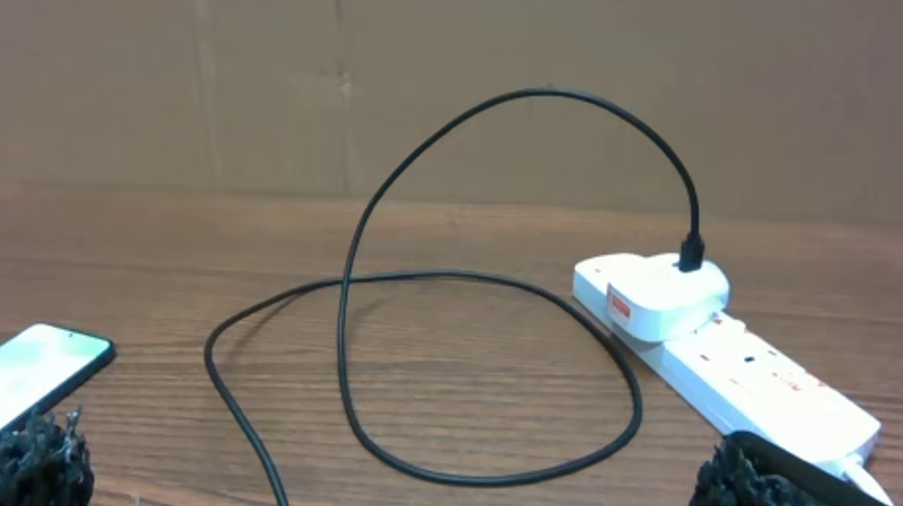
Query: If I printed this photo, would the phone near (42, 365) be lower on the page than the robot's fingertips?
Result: no
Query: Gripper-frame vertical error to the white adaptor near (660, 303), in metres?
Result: down 0.122
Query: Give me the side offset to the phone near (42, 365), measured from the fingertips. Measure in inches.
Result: left 9.2
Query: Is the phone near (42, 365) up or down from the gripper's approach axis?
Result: down
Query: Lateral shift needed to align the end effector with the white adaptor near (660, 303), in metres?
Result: right 0.145
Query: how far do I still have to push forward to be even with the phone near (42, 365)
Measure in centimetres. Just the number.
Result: 25.5
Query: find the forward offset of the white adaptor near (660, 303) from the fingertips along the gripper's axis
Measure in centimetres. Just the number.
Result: 24.9
